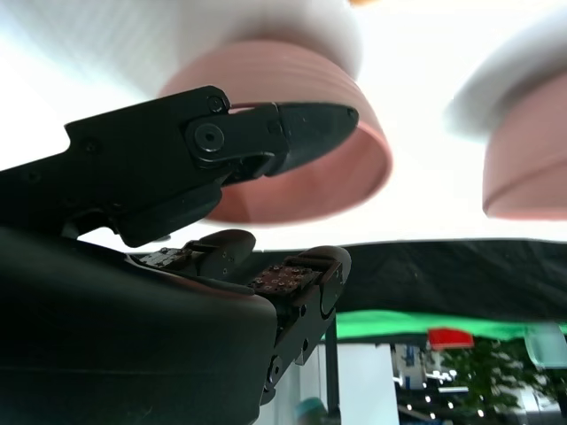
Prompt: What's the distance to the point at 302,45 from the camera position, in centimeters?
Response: 16.8 centimetres

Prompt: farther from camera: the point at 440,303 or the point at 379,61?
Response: the point at 440,303

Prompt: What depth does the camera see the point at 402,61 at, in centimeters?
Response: 18.2 centimetres

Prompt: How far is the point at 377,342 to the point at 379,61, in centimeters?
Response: 115.1 centimetres

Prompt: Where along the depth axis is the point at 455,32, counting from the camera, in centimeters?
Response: 16.6 centimetres

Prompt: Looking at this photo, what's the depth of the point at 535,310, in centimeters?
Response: 72.3 centimetres

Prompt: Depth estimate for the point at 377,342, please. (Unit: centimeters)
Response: 117.9 centimetres

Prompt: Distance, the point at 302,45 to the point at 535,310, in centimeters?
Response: 80.7 centimetres

